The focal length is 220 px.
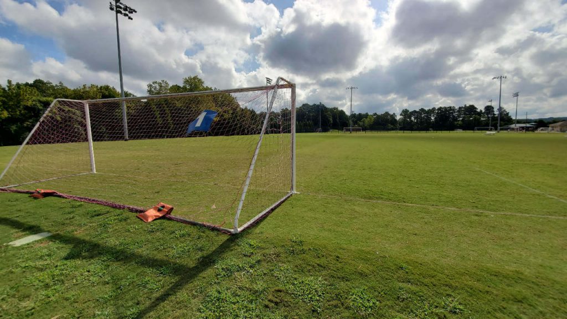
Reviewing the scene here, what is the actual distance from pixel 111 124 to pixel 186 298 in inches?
591

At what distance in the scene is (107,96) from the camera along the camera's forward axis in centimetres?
3544

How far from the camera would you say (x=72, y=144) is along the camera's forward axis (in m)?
16.5

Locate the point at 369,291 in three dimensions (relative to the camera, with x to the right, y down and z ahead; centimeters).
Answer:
(79, 120, 203)

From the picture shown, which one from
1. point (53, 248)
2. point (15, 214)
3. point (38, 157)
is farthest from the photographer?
point (38, 157)

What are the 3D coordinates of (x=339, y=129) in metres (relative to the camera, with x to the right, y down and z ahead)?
(19.70, -10.38, 77.69)

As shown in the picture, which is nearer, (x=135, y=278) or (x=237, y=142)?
(x=135, y=278)

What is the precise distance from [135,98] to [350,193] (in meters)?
6.09

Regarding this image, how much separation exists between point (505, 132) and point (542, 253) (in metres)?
69.6

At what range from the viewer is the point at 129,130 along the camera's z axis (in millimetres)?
15156

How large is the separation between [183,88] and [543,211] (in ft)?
160

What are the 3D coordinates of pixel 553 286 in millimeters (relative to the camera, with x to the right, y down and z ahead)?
(2522, 1185, 2066)

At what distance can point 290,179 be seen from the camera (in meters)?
5.60

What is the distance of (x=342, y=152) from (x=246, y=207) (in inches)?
389

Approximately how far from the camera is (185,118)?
30.6 feet

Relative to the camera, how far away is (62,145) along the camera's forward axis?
16438 millimetres

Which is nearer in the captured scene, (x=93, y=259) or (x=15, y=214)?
(x=93, y=259)

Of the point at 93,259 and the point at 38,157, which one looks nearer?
the point at 93,259

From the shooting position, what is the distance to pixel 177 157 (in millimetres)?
11047

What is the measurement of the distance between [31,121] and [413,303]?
127 ft

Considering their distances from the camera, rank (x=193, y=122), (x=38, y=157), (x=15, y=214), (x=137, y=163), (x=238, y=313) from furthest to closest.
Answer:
(x=38, y=157) > (x=137, y=163) > (x=193, y=122) > (x=15, y=214) > (x=238, y=313)

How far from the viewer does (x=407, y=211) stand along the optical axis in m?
3.90

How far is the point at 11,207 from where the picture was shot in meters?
4.18
